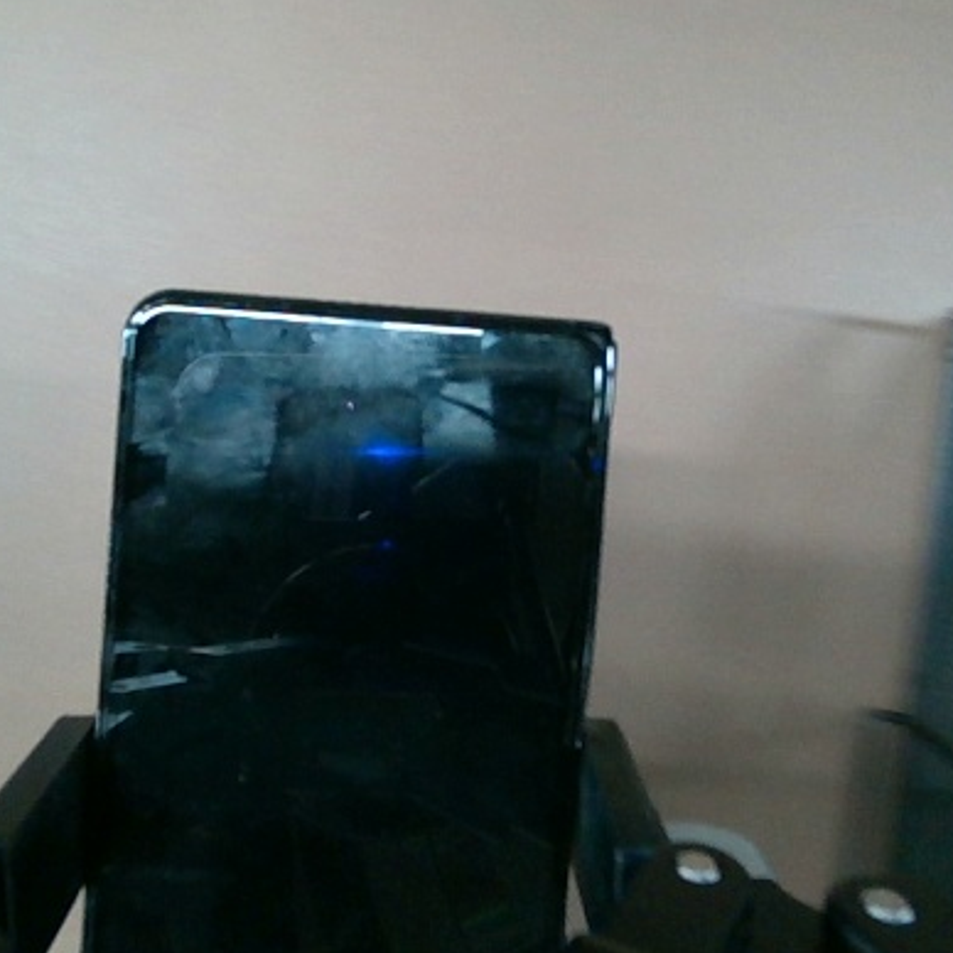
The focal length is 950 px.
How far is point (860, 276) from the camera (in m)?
0.306
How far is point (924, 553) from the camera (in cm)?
30.6
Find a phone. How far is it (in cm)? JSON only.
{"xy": [359, 507], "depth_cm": 14.0}
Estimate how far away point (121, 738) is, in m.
0.141
